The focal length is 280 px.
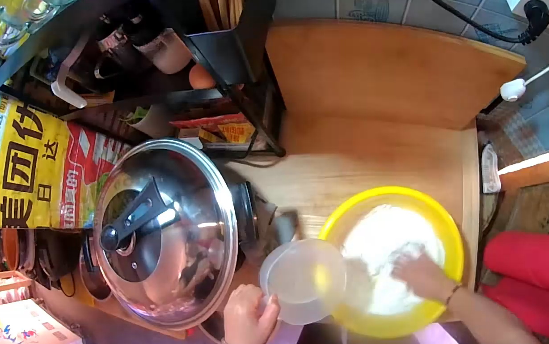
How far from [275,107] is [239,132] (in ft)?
0.410

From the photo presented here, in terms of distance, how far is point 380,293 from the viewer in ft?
1.780

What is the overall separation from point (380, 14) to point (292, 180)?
0.420m

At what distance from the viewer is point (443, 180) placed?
576 mm

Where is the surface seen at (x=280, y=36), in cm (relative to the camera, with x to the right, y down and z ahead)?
(0.0, -21.3, 39.9)

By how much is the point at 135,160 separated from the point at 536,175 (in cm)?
102.6

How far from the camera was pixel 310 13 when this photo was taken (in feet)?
1.175

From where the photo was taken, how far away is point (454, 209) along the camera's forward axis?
0.552 meters

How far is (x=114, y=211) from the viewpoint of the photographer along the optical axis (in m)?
0.468

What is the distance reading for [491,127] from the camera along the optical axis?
0.600 metres

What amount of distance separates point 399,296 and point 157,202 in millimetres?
527

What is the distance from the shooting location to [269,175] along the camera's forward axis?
666mm

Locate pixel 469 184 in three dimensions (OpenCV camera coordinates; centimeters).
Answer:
(47.0, 2.1, 55.2)

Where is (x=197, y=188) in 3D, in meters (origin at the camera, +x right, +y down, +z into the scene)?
(-0.141, 0.026, 0.487)

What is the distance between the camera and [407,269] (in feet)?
1.607

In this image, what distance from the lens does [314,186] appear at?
2.106 ft
